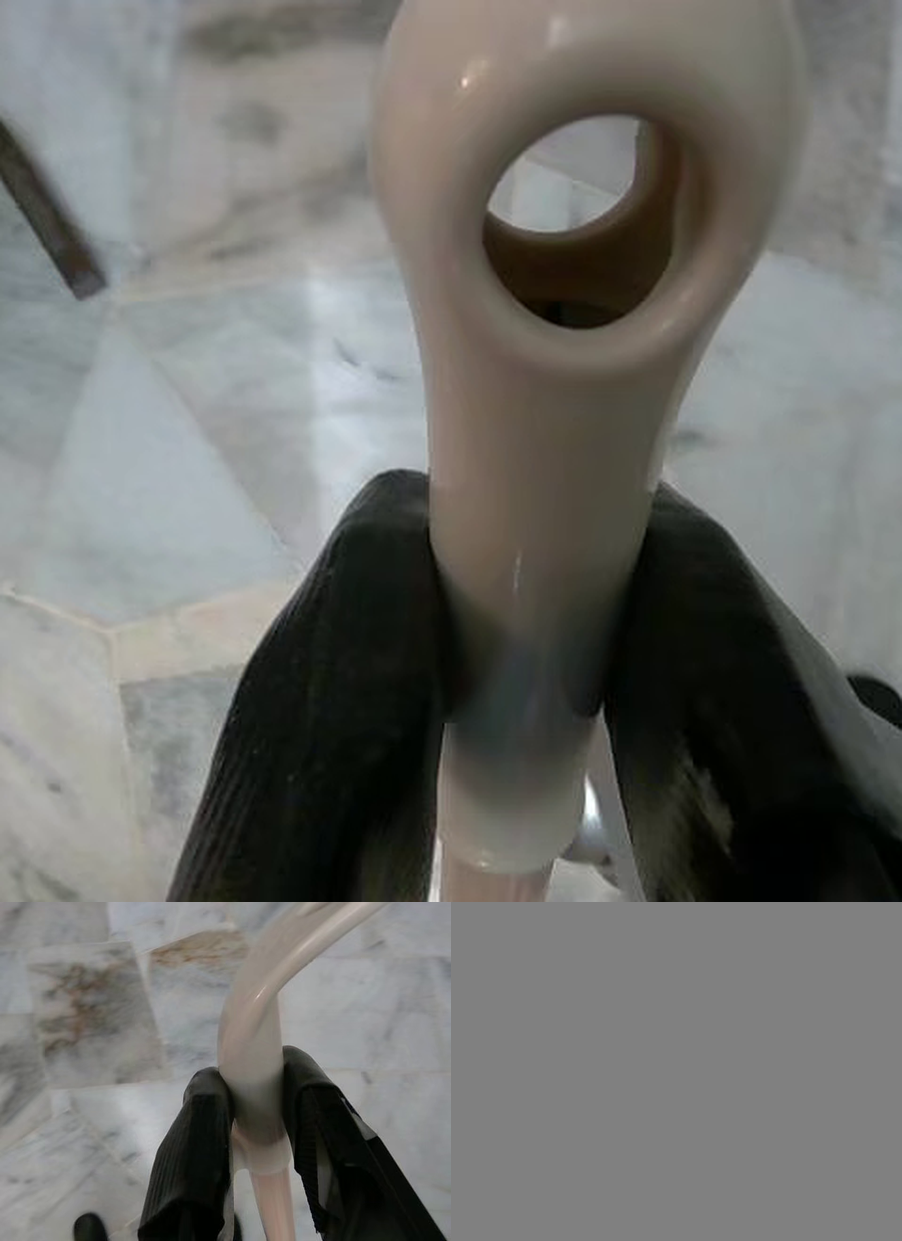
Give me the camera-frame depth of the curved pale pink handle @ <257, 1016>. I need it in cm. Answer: around 7.0 cm
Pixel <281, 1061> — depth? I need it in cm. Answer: around 8.3 cm
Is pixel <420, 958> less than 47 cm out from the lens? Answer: no
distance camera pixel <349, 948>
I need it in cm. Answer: around 86.8 cm
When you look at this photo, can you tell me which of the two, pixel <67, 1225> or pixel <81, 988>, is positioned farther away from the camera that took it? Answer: pixel <81, 988>
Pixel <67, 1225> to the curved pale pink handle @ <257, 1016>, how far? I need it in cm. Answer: around 83.8 cm
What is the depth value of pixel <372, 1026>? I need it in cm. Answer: around 82.3 cm
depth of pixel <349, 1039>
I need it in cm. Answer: around 81.7 cm
